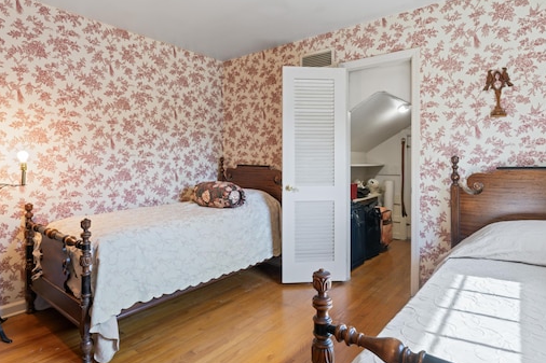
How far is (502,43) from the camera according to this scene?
233 cm

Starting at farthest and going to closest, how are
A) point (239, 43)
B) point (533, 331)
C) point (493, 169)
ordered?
point (239, 43) → point (493, 169) → point (533, 331)

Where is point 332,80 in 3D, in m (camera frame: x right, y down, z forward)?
(0.59, -1.00, 3.08)

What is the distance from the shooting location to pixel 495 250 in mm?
1949

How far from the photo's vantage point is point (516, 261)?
1893 mm

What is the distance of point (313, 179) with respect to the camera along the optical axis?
3158mm

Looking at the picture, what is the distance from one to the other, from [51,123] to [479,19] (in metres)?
3.59

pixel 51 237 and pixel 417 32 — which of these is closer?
pixel 51 237

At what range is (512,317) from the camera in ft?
4.11

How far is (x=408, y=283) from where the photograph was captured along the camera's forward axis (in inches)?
125

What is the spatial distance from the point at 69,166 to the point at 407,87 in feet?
10.3

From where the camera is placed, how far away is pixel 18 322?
2483 mm

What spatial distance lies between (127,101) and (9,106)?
0.96 meters

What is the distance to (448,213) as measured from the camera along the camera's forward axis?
2.62 meters

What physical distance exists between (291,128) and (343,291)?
5.30ft

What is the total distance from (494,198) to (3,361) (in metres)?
3.40

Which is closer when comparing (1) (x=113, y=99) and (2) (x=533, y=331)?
(2) (x=533, y=331)

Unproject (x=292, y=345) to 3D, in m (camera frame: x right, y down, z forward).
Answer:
(0.13, 1.07, 2.14)

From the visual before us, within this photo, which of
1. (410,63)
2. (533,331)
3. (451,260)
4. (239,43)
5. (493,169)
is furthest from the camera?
(239,43)

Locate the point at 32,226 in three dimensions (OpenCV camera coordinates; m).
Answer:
(-1.89, 0.35, 2.54)

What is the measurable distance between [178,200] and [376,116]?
2715mm

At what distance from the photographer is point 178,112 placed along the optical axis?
12.1 feet

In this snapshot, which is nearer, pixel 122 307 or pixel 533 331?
pixel 533 331
